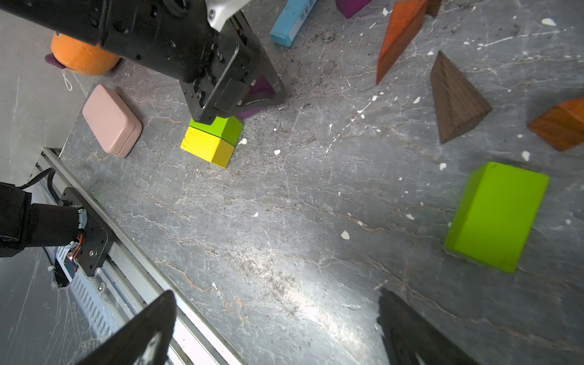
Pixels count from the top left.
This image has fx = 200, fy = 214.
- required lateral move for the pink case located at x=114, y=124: left
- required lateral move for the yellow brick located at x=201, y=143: left
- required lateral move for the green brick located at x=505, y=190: right
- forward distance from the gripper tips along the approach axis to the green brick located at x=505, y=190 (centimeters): 5.3
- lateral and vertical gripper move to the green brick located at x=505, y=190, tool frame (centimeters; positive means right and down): (14.3, -2.5)
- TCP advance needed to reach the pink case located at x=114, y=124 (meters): 0.281
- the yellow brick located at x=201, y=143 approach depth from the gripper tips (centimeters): 18.0
